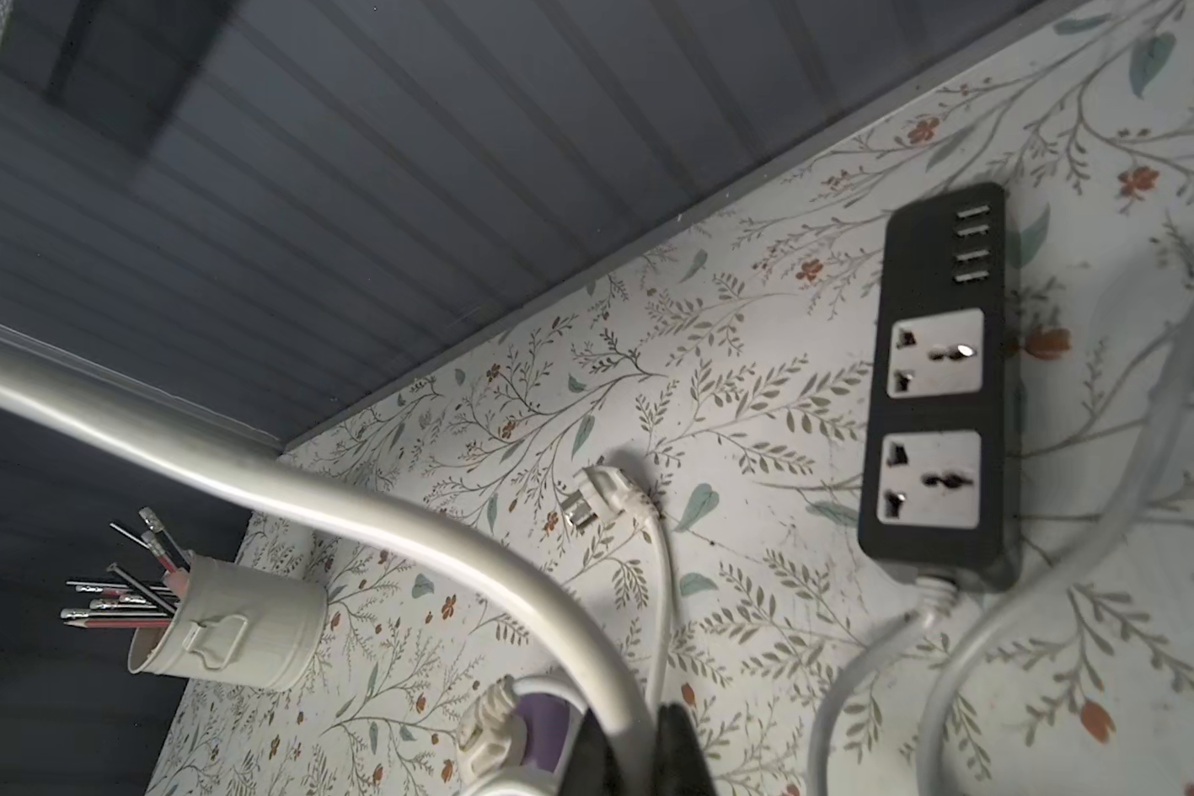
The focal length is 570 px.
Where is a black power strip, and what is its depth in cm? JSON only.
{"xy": [940, 436], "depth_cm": 21.2}
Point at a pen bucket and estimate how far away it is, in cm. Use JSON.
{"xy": [249, 619], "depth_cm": 47.0}
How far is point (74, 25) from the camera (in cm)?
37.0
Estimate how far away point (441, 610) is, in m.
0.416
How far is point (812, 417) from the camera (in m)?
0.286
